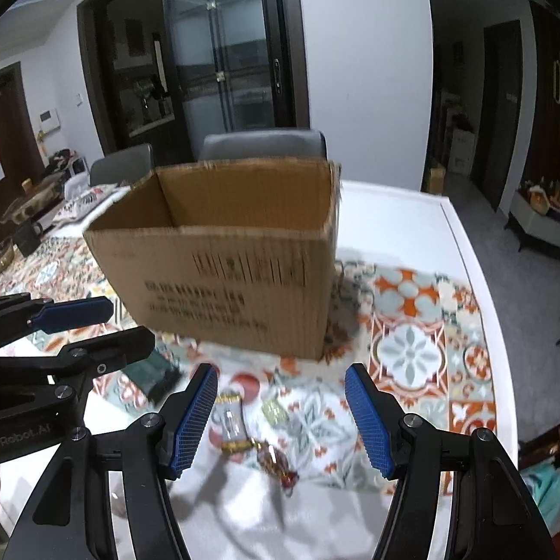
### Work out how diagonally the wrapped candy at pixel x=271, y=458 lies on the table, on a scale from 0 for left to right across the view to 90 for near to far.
48 degrees

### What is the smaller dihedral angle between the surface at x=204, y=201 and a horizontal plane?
89 degrees

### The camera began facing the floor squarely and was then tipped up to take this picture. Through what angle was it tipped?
47 degrees

